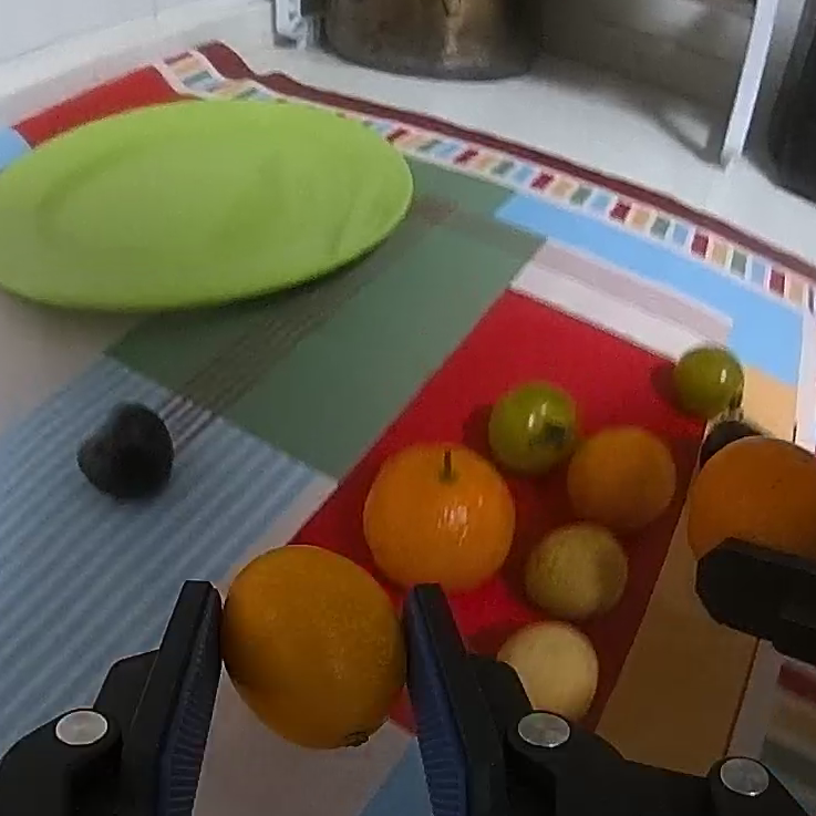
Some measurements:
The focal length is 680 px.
(1) Verify: width of the dark fruit at pixel (125, 460) > 1 cm?
Solution: yes
(2) Which is closest to the camera between the smaller orange fruit at pixel (776, 495) and the green plate?
Solution: the smaller orange fruit
